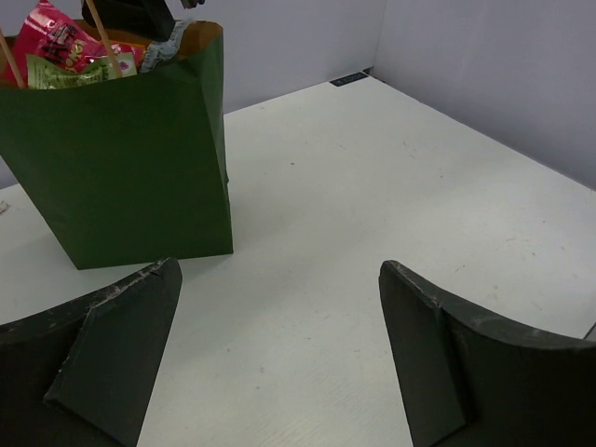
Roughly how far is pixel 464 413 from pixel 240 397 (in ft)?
1.150

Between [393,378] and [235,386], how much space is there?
174 millimetres

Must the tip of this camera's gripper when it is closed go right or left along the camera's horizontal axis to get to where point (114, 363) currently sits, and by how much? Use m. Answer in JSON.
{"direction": "left", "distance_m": 0.042}

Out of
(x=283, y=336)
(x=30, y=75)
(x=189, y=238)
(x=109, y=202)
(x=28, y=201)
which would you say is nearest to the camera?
(x=30, y=75)

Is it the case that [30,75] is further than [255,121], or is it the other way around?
[255,121]

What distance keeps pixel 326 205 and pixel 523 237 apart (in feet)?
1.004

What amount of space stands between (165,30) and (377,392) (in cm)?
39.6

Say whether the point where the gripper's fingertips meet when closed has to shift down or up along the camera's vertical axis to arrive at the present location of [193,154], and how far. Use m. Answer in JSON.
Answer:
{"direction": "up", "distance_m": 0.092}

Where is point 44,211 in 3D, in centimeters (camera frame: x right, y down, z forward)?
(-27.1, -1.7, 39.8)

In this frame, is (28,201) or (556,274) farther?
(28,201)

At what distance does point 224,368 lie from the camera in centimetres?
40.5

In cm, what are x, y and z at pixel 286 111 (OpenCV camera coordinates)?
(-1.0, -25.0, 78.7)

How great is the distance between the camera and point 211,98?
0.364 m

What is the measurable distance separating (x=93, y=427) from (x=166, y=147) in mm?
312

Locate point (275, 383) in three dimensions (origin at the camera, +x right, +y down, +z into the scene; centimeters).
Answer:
(-1.7, 16.9, 39.5)

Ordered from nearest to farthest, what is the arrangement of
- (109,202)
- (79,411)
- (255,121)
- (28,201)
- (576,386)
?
(576,386) → (79,411) → (109,202) → (28,201) → (255,121)

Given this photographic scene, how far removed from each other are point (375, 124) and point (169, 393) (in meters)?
0.625

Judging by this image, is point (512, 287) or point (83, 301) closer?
point (83, 301)

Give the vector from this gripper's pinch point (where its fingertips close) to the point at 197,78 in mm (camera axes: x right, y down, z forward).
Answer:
(-80, -152, 183)

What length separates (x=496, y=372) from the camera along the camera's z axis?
64mm

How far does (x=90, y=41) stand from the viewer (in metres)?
0.360

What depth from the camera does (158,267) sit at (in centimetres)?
13.0

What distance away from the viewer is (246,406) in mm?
378

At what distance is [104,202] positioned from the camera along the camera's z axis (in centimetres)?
39.7

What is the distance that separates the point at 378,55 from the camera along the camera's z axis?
0.940 m

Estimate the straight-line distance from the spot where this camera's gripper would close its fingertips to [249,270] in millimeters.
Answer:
353

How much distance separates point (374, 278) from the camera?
49.3 centimetres
